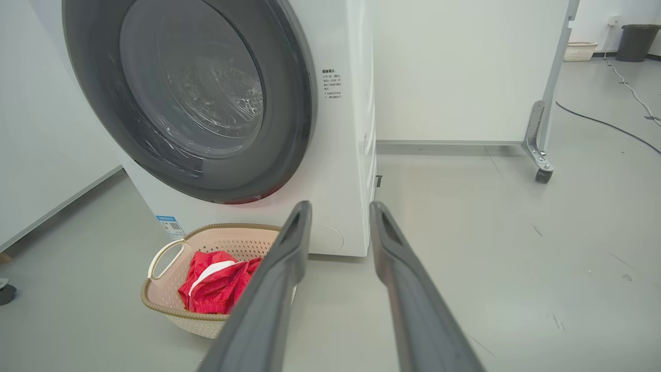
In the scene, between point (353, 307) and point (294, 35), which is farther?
point (353, 307)

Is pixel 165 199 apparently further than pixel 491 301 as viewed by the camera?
Yes

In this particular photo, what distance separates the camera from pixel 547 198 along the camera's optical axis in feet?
2.485

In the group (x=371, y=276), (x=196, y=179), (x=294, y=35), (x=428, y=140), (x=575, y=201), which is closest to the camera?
(x=294, y=35)

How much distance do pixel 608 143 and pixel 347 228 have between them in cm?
119.7

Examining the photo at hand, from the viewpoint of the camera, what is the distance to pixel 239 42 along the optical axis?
0.394m

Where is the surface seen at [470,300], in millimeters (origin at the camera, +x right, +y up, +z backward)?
(300, -208, -529)

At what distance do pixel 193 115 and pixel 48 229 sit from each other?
95.1cm

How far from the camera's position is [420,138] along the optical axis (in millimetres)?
988

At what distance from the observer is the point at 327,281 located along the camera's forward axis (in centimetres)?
61.2

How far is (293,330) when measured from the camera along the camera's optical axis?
0.520 metres

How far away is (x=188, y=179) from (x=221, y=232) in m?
0.148

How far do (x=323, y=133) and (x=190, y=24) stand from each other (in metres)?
0.273

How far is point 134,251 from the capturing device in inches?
30.48

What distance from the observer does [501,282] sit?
1.820ft

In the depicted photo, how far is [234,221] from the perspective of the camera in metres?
0.622

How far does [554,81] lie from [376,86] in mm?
558

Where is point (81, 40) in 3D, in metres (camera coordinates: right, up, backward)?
(-0.415, 0.273, -0.405)

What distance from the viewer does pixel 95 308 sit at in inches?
24.19

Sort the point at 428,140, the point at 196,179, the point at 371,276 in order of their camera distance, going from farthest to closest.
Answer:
1. the point at 428,140
2. the point at 371,276
3. the point at 196,179

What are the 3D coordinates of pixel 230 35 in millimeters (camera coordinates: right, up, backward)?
(-153, 260, -392)

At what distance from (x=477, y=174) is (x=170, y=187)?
0.962 m
